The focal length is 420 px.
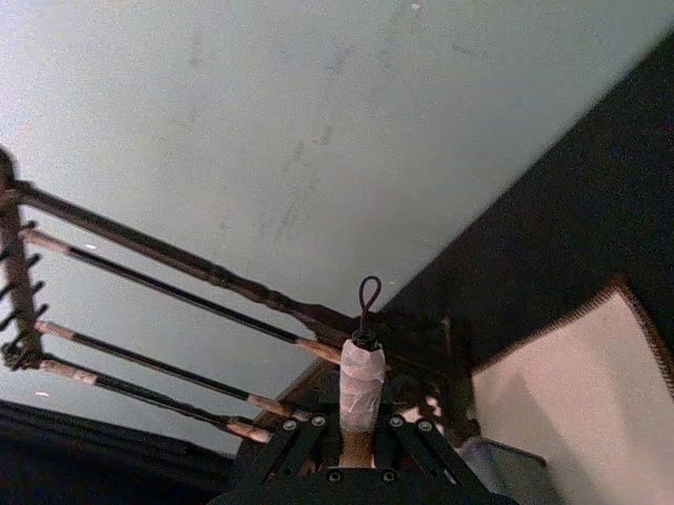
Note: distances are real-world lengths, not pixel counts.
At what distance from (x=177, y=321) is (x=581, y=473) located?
55.2 cm

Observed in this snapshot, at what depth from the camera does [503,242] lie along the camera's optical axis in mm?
348

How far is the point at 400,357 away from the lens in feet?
0.959

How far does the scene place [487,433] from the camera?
278mm

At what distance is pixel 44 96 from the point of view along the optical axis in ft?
1.212

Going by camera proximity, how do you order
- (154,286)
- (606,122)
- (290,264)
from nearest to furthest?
(154,286) → (606,122) → (290,264)

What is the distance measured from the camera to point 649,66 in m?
0.276

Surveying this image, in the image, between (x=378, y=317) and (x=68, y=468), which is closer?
(x=378, y=317)

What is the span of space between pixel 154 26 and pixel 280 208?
7.58 inches

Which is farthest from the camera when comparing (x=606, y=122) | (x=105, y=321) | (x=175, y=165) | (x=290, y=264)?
(x=105, y=321)

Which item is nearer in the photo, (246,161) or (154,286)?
(154,286)

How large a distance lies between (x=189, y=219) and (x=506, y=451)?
0.380 meters

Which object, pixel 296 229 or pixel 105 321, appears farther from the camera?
pixel 105 321

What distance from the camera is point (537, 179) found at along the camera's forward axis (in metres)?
0.339

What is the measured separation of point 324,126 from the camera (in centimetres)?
35.9

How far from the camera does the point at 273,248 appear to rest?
480 millimetres

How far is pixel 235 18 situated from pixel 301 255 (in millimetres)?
253

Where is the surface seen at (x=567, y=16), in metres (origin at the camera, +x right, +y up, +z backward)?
(0.157, 0.160, -0.277)

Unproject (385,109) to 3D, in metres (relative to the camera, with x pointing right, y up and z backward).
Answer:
(0.042, 0.118, -0.341)

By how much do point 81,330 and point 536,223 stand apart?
699 mm

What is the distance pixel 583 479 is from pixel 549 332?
0.279 feet

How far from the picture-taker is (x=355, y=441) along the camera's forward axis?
14.6cm

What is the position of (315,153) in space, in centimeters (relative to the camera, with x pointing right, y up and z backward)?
(-1.8, 9.1, -38.0)
